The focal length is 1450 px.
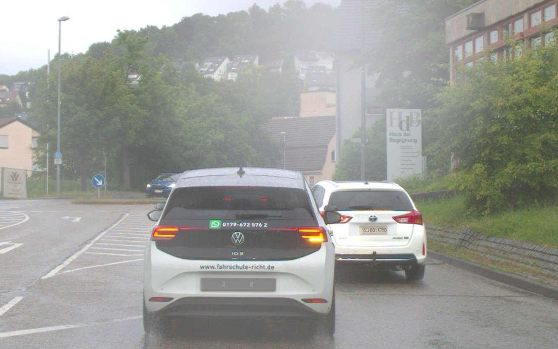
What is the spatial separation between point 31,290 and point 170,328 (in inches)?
243

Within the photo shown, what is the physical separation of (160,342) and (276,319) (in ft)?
3.50

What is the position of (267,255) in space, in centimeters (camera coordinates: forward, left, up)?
(1237, 10, -68)

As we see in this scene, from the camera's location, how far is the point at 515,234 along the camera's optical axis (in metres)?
24.5

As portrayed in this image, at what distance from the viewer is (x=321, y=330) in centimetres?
1240

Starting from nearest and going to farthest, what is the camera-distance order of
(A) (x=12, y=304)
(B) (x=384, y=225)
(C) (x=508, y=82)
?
(A) (x=12, y=304), (B) (x=384, y=225), (C) (x=508, y=82)

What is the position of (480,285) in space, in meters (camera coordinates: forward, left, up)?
(20.31, -2.81, -1.53)

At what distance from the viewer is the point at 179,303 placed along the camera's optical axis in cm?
1240

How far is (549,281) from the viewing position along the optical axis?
63.3 feet

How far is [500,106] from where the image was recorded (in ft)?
90.6

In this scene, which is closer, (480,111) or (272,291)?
(272,291)

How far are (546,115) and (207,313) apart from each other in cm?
1622

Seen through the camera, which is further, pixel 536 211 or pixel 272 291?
pixel 536 211

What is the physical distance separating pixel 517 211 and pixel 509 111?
1980mm

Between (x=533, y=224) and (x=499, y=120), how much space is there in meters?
4.52

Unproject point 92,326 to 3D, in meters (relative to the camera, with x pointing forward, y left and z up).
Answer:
(13.95, 1.81, -1.46)

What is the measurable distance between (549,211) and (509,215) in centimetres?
91

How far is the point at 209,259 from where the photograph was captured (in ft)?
41.1

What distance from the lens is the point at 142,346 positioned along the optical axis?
1236 cm

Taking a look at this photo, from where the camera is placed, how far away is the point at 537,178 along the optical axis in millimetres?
27889

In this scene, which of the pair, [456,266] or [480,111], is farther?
[480,111]

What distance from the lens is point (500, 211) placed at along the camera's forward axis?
28.2 metres

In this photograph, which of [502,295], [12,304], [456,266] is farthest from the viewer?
[456,266]
